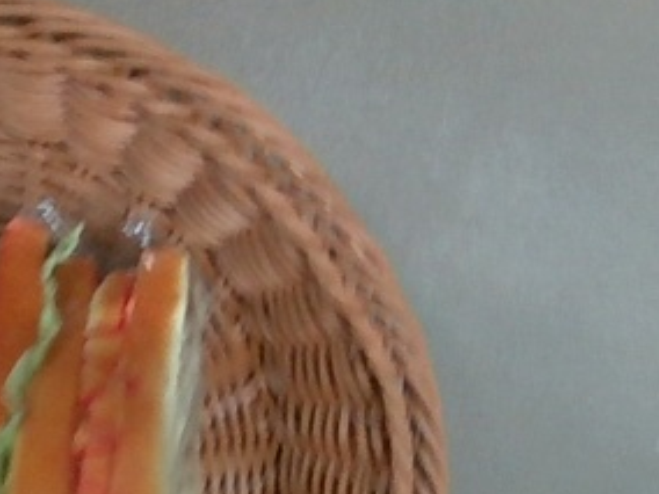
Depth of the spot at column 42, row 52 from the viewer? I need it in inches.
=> 8.0 inches
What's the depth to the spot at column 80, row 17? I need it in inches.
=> 7.7 inches
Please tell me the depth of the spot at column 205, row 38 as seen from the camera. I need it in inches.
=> 10.2 inches
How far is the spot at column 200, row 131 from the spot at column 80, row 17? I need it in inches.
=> 1.5 inches
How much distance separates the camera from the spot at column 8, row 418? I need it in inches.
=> 7.7 inches
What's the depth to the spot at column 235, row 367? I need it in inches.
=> 10.4 inches
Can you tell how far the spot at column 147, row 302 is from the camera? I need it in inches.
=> 8.4 inches
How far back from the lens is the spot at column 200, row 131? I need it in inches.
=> 8.4 inches
